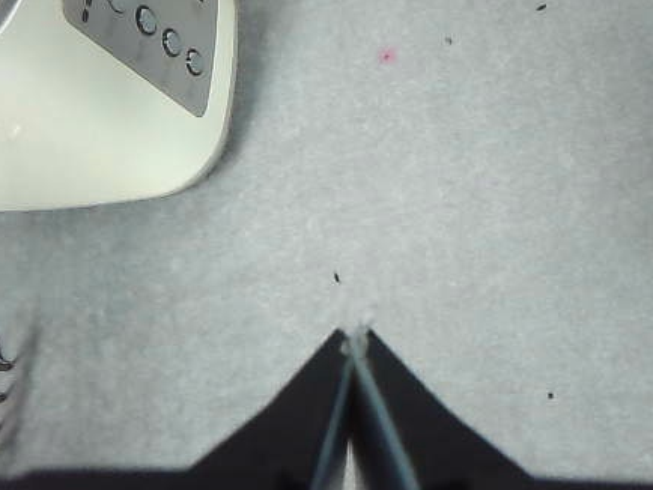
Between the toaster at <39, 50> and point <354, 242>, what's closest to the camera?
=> The toaster at <39, 50>
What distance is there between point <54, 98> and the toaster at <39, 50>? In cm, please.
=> 2.5 cm
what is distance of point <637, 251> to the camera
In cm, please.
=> 31.6 cm
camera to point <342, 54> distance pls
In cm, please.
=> 40.1 cm
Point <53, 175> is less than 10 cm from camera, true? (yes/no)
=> No
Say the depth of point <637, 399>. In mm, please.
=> 304 mm
